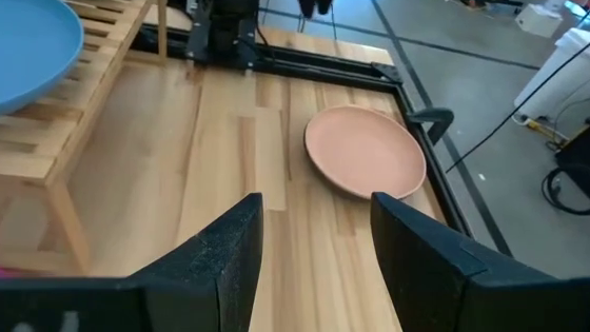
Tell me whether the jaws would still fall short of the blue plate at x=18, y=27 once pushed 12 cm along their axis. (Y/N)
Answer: Y
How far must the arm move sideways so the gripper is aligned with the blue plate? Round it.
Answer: Just about 25 cm left.
